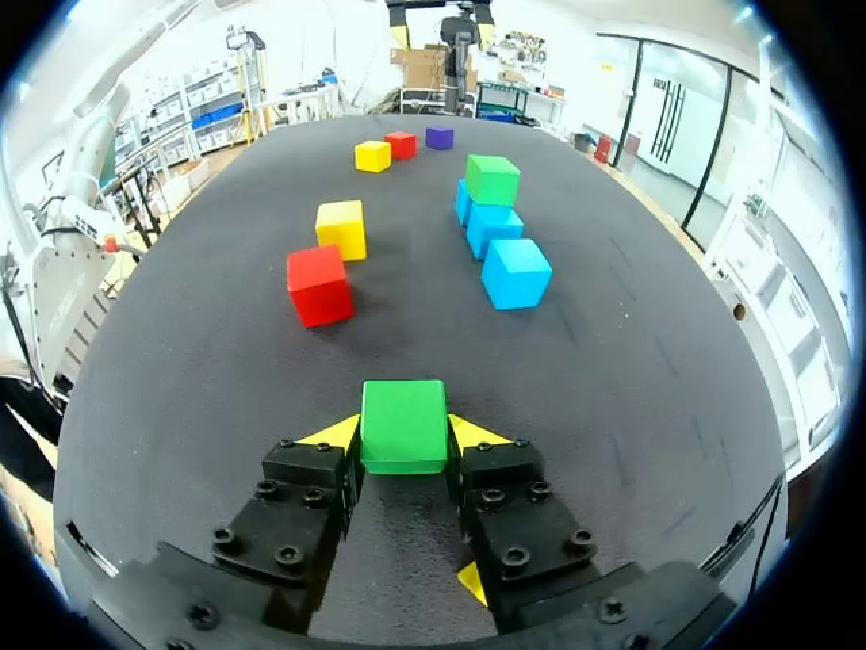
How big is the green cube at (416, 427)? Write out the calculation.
Actual size ≈ 2.8 cm
Opposite edges: (361, 427), (447, 427)
Size in pixels = 447 − 361 = 86 px
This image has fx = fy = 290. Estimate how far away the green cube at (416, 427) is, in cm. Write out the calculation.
Distance = focal length × actual size / size in pixels = 290 × 2.8 / 86 = 9.4 cm
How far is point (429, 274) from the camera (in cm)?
18.2
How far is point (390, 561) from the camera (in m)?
0.08
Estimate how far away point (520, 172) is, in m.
0.32
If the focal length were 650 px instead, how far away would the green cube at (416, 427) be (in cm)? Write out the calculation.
Distance = focal length × actual size / size in pixels = 650 × 2.8 / 86 = 21.2 cm
